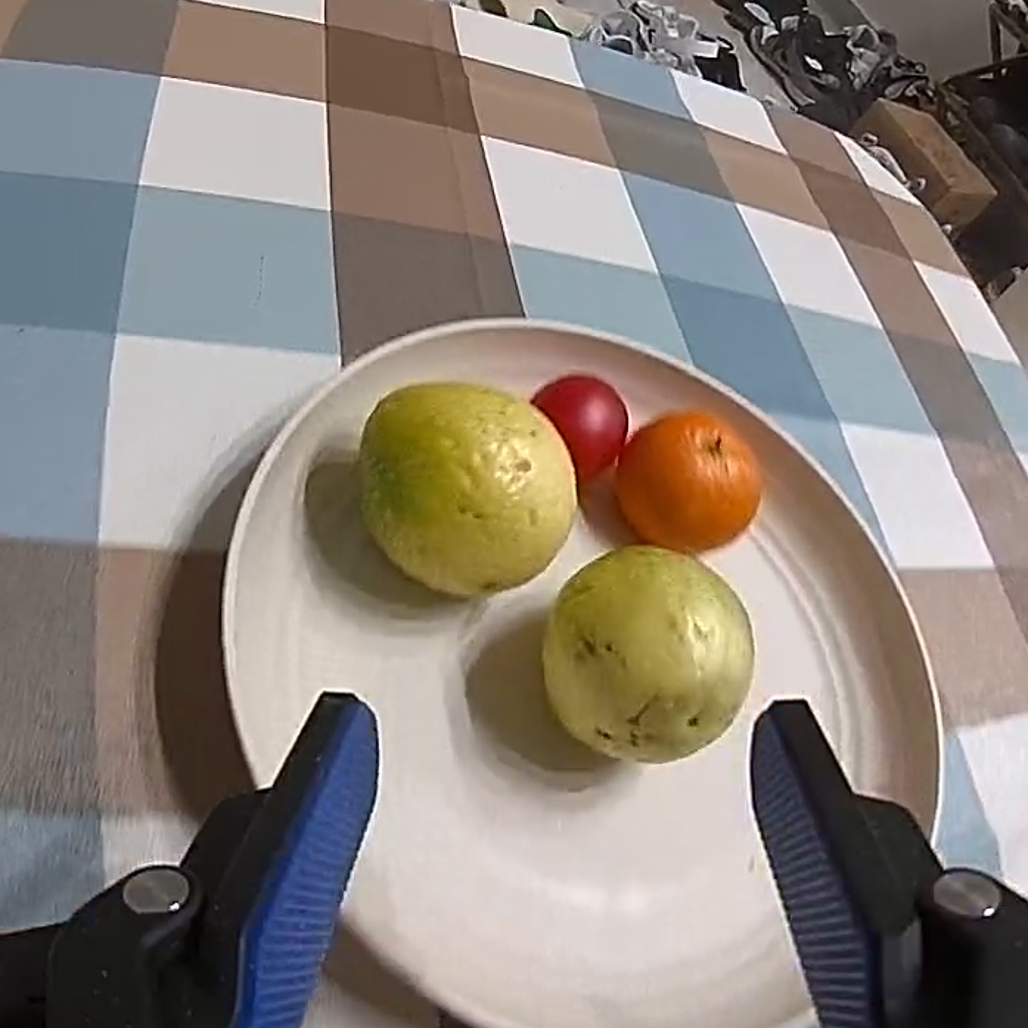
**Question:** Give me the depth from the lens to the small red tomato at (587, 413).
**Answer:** about 28.2 cm

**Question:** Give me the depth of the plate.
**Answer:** about 22.2 cm

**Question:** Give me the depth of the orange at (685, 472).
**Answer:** about 28.0 cm

